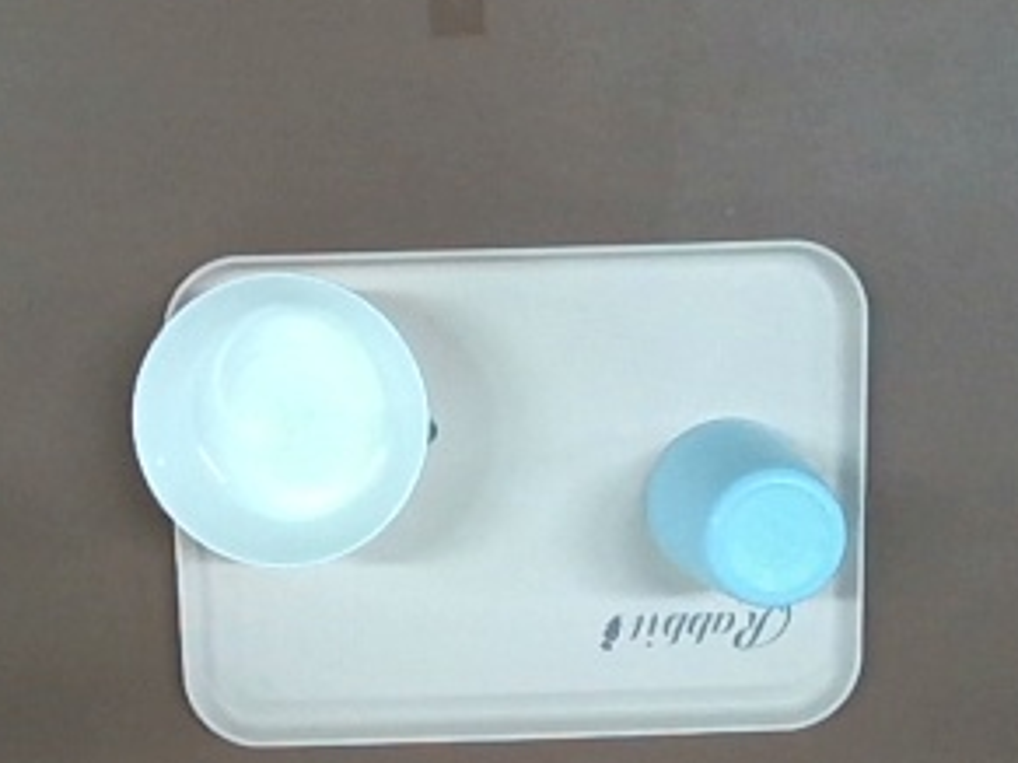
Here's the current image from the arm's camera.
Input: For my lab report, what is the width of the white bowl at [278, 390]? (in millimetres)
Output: 120 mm
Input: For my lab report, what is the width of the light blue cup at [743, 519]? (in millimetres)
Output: 63 mm
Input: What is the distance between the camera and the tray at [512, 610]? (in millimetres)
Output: 615 mm
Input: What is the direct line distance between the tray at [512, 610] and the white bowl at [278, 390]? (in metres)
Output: 0.146 m
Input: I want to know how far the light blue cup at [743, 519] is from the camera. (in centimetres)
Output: 52.4 cm
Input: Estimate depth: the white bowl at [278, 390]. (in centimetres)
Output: 58.3 cm
